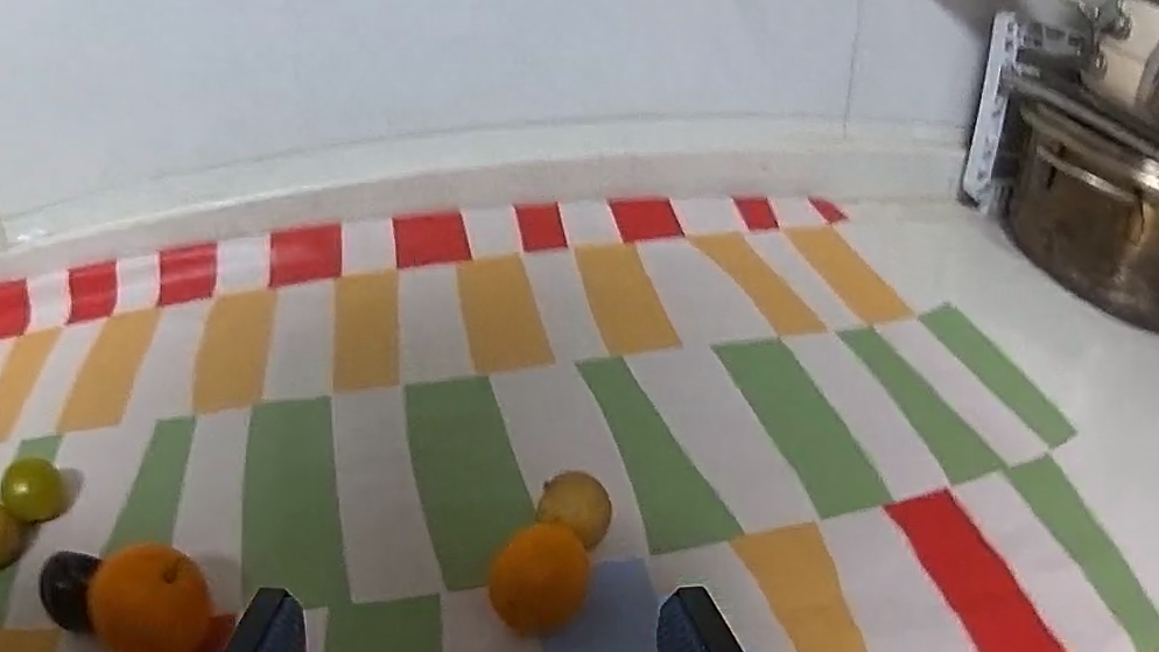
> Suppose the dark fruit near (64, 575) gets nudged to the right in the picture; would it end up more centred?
yes
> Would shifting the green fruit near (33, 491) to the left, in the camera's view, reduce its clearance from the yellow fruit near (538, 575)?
no
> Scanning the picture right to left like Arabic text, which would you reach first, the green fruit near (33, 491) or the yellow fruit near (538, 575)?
the yellow fruit
